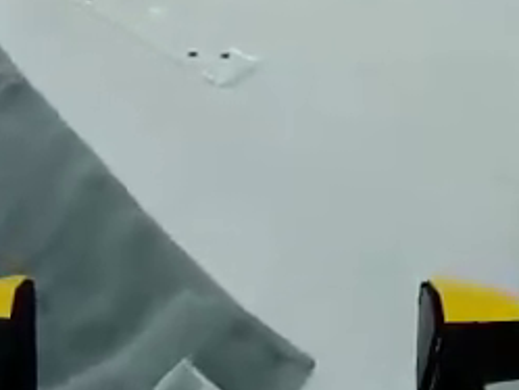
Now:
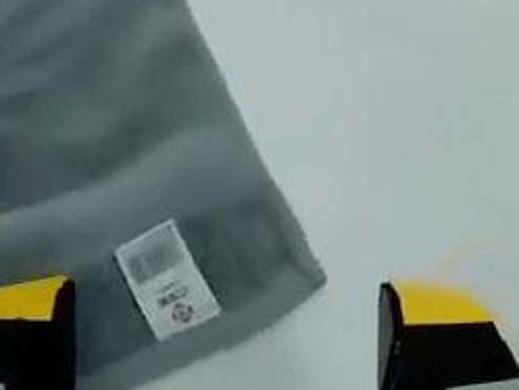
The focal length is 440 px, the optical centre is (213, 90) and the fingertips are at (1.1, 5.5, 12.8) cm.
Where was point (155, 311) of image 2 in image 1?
out of view
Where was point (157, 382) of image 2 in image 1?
out of view
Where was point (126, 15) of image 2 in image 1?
[94, 220]
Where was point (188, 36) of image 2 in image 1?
[147, 225]
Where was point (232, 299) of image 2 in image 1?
out of view
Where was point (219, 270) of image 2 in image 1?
[232, 383]
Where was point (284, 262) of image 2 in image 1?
[278, 362]
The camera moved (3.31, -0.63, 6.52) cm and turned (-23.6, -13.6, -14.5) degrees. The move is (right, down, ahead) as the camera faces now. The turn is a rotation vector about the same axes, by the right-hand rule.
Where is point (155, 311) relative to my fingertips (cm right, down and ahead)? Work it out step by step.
Match in image 1: out of view, so can't triangulate
Depth by eye ≈ 17.2 cm
Right of the camera ≈ -2.5 cm
Down from the camera ≈ 9.6 cm
From the fingertips = (right, down, depth) - fingertips = (-2.5, 9.6, 17.2) - (1.1, 5.5, 12.8) = (-3.6, 4.1, 4.4) cm
Is that point where the fingertips would close? no
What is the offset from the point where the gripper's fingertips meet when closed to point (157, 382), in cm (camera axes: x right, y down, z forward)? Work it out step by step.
Match in image 1: out of view, so can't triangulate
Depth by eye ≈ 15.7 cm
Right of the camera ≈ -2.4 cm
Down from the camera ≈ 12.5 cm
From the fingertips = (right, down, depth) - fingertips = (-2.4, 12.5, 15.7) - (1.1, 5.5, 12.8) = (-3.5, 7.0, 2.9) cm
Is that point where the fingertips would close? no
